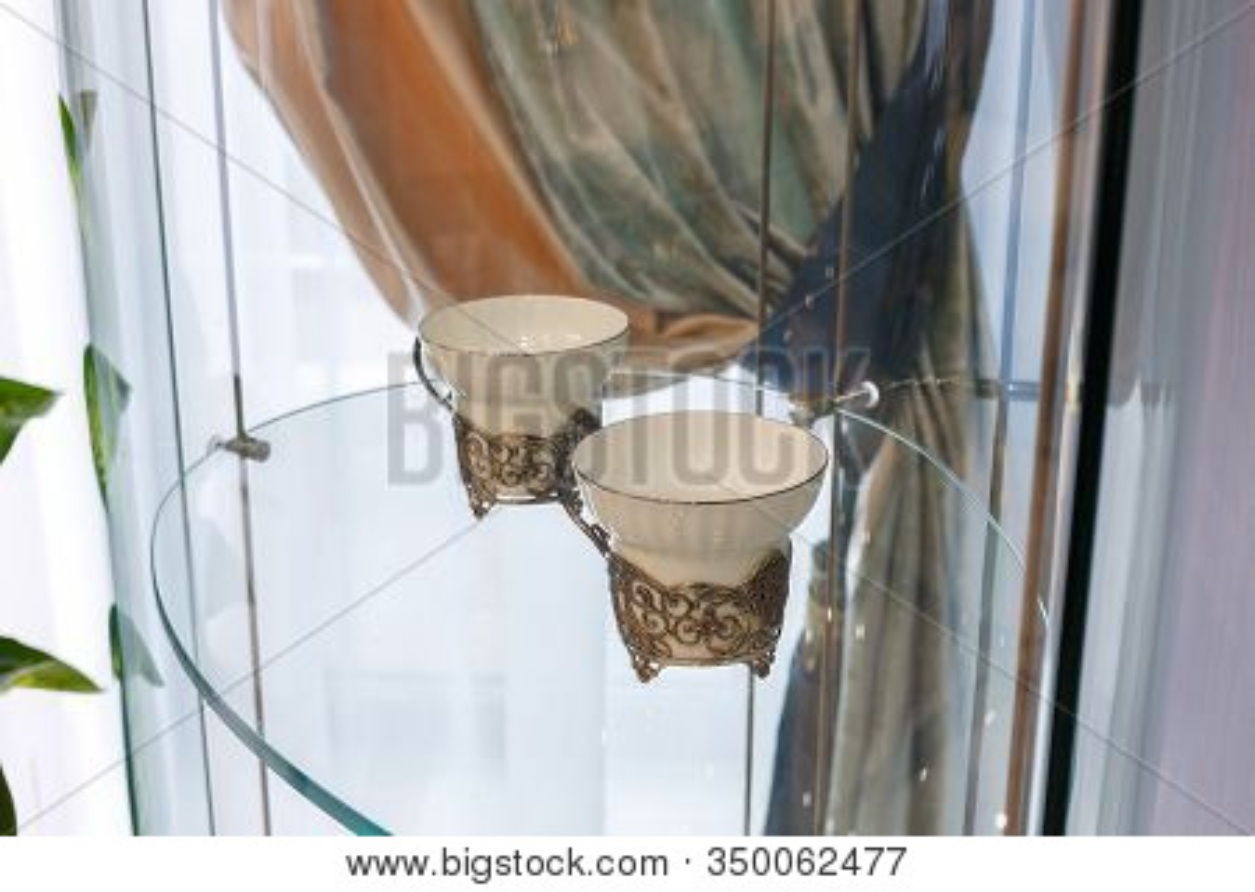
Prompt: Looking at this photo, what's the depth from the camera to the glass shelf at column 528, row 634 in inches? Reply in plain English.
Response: The glass shelf at column 528, row 634 appears at a camera distance of 39.8 inches.

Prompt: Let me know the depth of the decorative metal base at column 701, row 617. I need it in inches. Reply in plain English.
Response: The camera sees the decorative metal base at column 701, row 617 at a depth of 37.7 inches.

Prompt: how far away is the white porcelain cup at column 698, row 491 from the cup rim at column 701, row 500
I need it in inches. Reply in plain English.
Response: A string stretched from the cup rim at column 701, row 500 to the white porcelain cup at column 698, row 491 would measure 1.8 inches.

